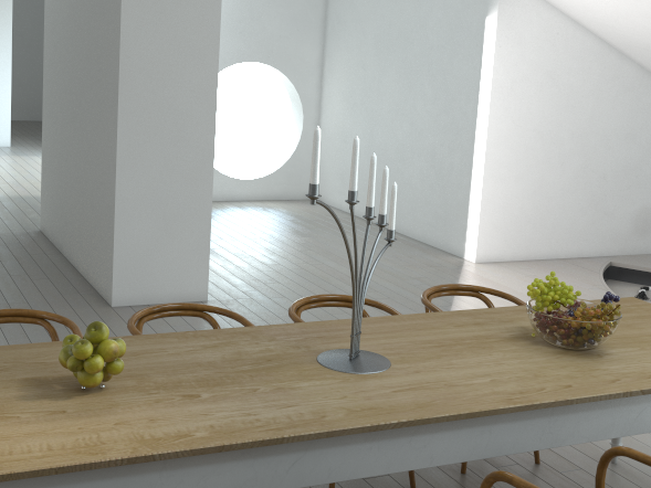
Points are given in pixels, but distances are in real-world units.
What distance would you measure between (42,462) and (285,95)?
23.8 meters

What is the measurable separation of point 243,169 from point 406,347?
10.5m

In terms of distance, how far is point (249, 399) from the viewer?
3.09 metres

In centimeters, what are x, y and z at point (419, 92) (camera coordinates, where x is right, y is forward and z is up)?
(93, 967, 151)

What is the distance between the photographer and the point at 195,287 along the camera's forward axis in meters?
7.05

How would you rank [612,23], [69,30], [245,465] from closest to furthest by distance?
[245,465]
[69,30]
[612,23]

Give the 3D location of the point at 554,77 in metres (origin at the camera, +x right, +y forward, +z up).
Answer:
(2.09, 8.91, 1.52)

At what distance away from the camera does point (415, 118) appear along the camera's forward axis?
9.76m

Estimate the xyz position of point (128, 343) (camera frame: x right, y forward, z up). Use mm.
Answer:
(-708, 3537, -359)

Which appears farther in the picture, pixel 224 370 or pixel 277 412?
pixel 224 370

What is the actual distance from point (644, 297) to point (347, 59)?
4.24 meters

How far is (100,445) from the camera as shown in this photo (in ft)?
8.79

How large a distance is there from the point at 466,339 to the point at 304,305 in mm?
968

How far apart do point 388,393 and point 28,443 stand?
1.15 meters

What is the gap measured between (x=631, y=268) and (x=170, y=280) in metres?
4.64

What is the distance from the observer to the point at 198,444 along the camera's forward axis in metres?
2.73

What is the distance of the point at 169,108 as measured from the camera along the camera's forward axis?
6.68 m

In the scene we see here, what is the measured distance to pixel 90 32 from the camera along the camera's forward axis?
717cm

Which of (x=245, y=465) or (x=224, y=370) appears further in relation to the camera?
(x=224, y=370)

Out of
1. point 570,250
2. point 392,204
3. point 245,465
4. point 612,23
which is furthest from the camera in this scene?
point 570,250

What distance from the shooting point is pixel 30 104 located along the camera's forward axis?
1883 cm

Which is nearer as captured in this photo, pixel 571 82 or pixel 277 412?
pixel 277 412

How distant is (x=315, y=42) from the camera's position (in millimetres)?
11427
